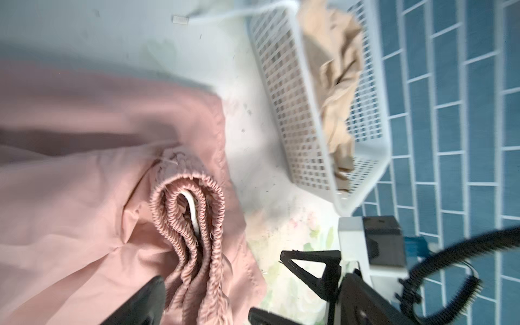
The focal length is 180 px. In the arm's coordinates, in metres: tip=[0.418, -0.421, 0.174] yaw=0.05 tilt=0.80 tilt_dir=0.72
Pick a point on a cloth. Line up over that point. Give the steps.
Cloth: pixel (94, 132)
Spot straight below the gripper: (187, 236)
Offset right in the picture ≈ -0.065 m
Offset up in the picture ≈ 0.088 m
Picture right, in the arm's axes = (cos(yaw), sin(yaw)) = (cos(0.05), sin(0.05)) = (0.999, 0.050)
Picture up, in the arm's axes = (-sin(yaw), cos(yaw)) = (-0.050, 0.999)
Move = offset right × picture right + offset up × picture up = -0.065 × (0.999, 0.050) + 0.088 × (-0.050, 0.999) = (-0.069, 0.085) m
New position = tip + move = (0.418, -0.421) + (-0.069, 0.085) = (0.349, -0.336) m
Length of the move = √((-0.069)² + 0.085²) = 0.109 m
Already lined up (within 0.02 m)? 0.109 ≥ 0.02, so no
